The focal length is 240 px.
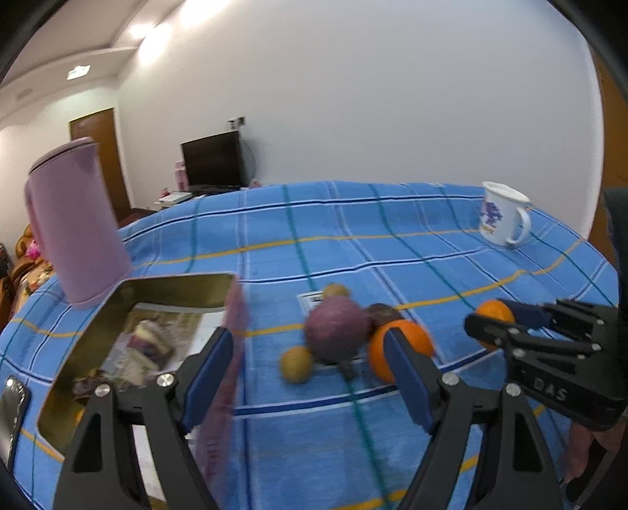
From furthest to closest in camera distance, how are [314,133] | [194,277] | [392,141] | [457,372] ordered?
[314,133]
[392,141]
[194,277]
[457,372]

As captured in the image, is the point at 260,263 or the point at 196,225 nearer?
the point at 260,263

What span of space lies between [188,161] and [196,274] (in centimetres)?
217.7

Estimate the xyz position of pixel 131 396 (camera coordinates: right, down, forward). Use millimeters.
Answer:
(-65, 47, 62)

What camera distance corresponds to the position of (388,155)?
122.6 cm

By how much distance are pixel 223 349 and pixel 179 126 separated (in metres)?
2.701

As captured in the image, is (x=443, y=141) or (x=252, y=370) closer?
(x=252, y=370)

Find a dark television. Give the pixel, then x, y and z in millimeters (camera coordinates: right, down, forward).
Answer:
[212,159], at (-782, -901, 1724)

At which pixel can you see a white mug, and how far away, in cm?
(504,214), 30.0 cm

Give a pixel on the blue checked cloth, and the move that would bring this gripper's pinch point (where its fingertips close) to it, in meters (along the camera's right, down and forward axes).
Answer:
(353, 243), offset (0.067, -0.070, 0.208)

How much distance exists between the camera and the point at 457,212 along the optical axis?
400mm

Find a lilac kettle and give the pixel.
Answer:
[75,223]

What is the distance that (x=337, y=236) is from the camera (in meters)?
0.359

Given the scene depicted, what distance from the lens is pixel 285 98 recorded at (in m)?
1.323

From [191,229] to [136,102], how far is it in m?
3.616

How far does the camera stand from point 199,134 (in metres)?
1.843

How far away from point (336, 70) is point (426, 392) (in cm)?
159.9

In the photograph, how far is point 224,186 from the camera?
1.810 meters

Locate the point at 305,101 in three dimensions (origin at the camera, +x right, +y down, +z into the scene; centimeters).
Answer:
(-1.1, -107.4, 128.0)

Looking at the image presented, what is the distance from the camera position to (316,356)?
168 mm

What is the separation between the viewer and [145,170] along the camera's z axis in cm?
263.5
